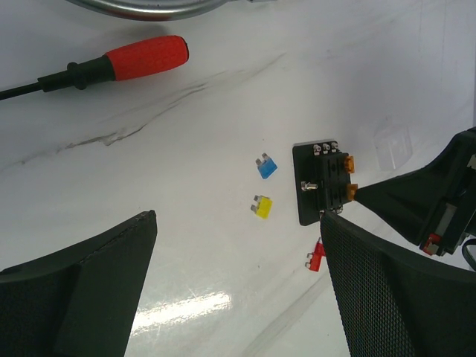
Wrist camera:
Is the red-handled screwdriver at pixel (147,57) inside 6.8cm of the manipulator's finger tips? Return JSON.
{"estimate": false}
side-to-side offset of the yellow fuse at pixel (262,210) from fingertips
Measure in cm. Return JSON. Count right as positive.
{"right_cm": 2.9}
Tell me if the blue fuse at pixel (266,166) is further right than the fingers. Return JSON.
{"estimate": true}
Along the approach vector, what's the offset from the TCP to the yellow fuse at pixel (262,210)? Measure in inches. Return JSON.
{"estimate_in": 2.9}
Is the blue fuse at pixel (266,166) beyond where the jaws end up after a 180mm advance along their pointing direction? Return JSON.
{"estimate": false}
